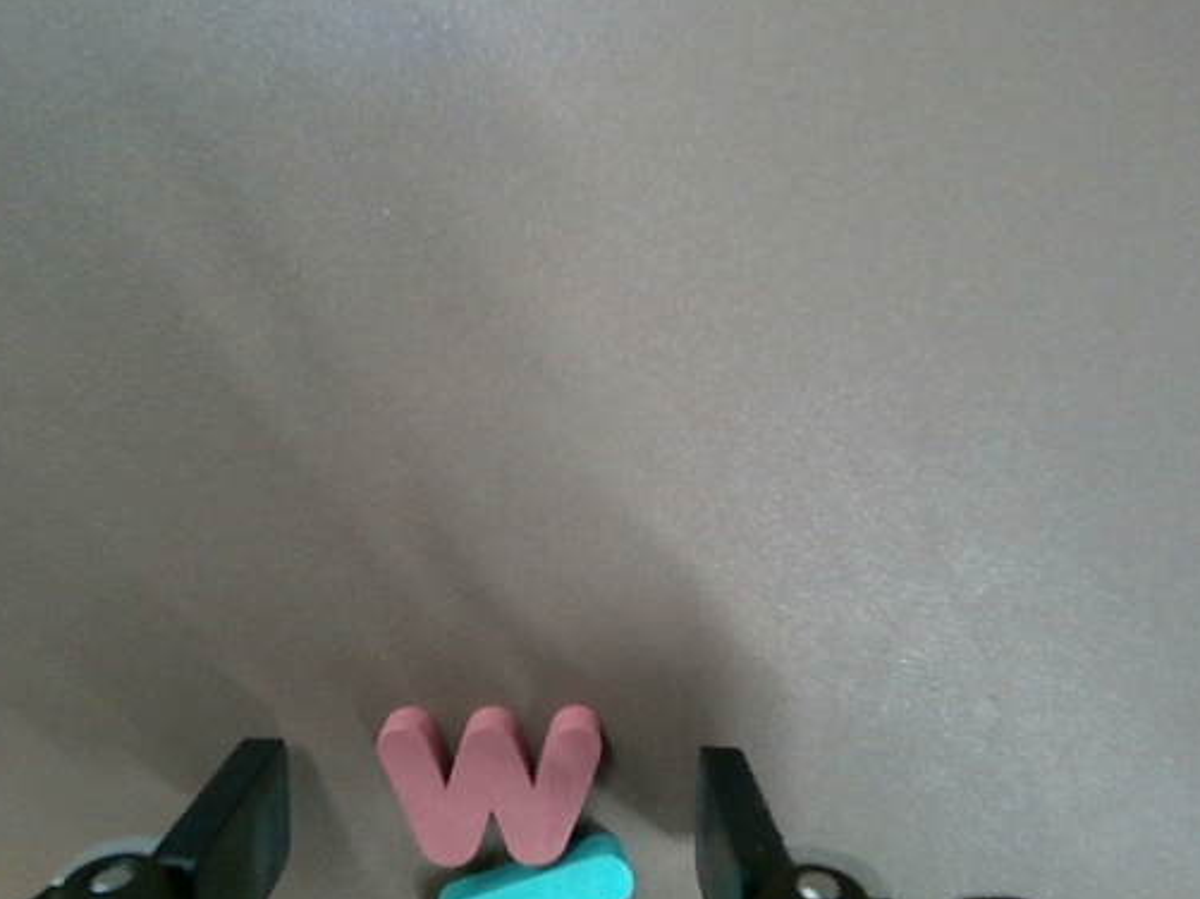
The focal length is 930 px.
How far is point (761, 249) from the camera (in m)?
0.144
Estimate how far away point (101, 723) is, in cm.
15.4
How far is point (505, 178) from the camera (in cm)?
14.3
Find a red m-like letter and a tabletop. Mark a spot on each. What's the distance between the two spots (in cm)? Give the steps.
Red m-like letter: at (491, 775), depth ≈ 14.7 cm
Tabletop: at (543, 235), depth ≈ 14.4 cm
Gap in the image plane ≈ 8.5 cm
Depth gap = 14.7 - 14.4 = 0.3 cm
Straight-line distance = sqrt(gap in the image plane^2 + depth gap^2) = sqrt(8.5^2 + 0.3^2) = 8.5 cm
